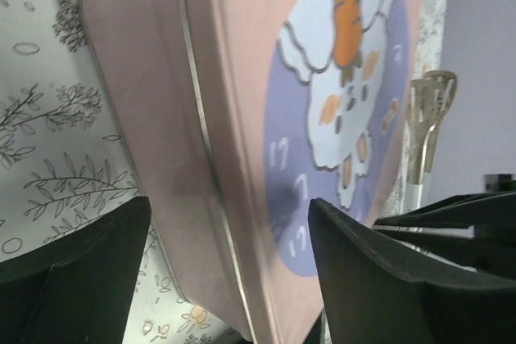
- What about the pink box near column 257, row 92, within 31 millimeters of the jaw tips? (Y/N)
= N
